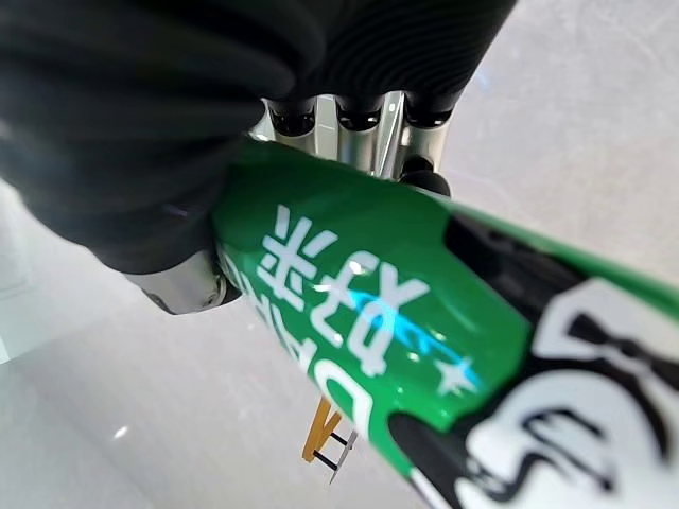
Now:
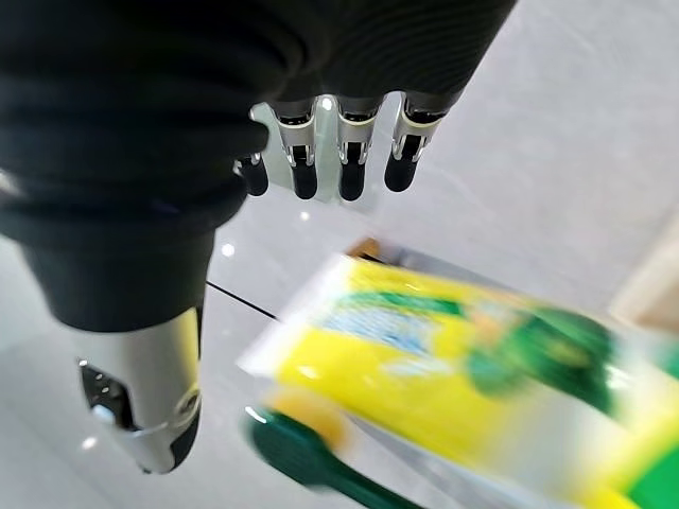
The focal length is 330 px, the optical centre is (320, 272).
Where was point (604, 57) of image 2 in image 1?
[643, 65]
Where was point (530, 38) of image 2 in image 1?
[565, 45]
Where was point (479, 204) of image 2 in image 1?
[509, 213]
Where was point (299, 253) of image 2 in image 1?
hidden
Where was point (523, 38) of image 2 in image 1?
[557, 45]
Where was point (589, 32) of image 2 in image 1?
[627, 39]
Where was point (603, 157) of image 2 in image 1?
[642, 167]
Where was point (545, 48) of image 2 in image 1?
[581, 55]
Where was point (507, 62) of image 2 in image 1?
[540, 69]
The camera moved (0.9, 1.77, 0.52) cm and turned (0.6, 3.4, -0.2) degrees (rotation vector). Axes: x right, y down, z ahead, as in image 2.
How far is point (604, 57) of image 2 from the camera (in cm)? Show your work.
In image 1: (643, 65)
Lens distortion: too large to triangulate
Depth by eye ≈ 30.3 cm
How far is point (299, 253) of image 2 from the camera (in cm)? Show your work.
In image 1: hidden, so can't triangulate
Depth by eye ≈ 54.6 cm
